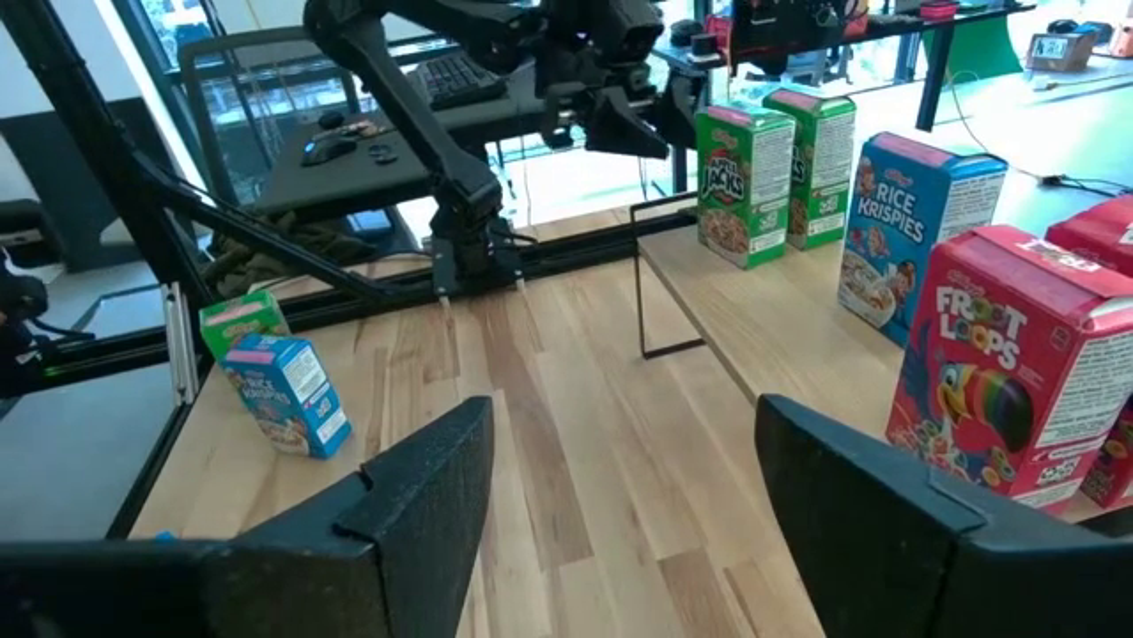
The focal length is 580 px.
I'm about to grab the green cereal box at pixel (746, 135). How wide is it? 0.075 m
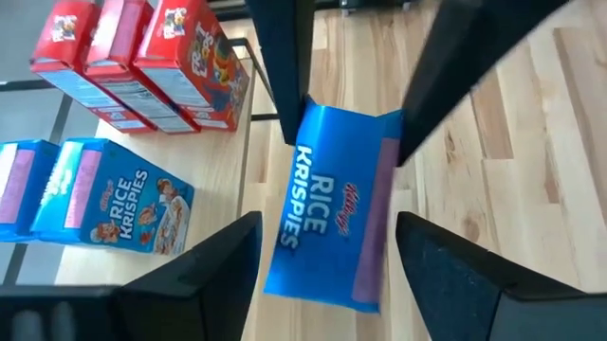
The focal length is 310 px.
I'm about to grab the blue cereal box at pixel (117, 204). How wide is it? 0.073 m
